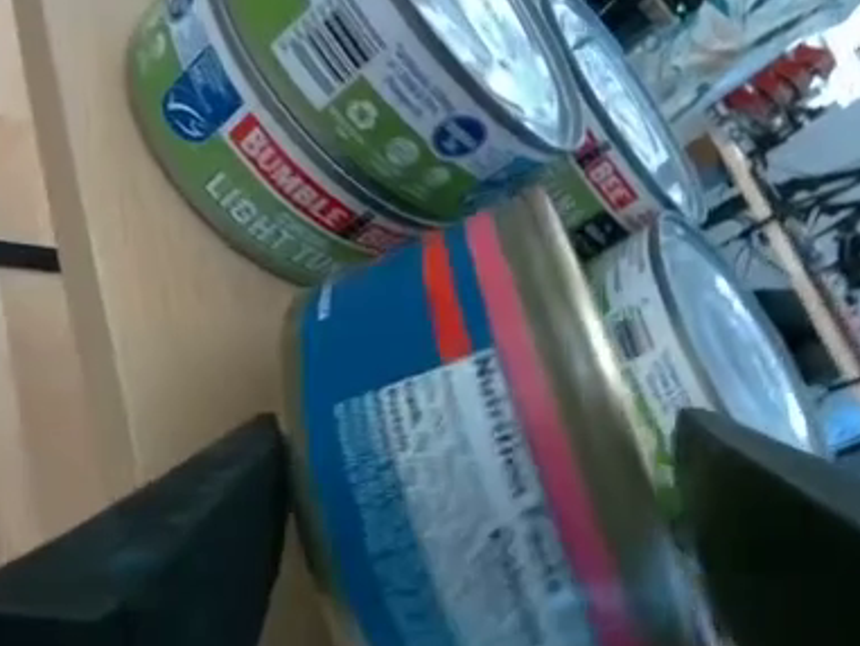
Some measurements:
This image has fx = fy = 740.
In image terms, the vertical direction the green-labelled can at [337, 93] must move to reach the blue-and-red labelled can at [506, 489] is down.
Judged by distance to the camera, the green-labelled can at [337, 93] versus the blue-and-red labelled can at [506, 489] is farther.
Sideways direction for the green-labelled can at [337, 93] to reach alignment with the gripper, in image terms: right.
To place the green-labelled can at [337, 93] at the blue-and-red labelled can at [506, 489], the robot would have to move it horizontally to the right in the image.
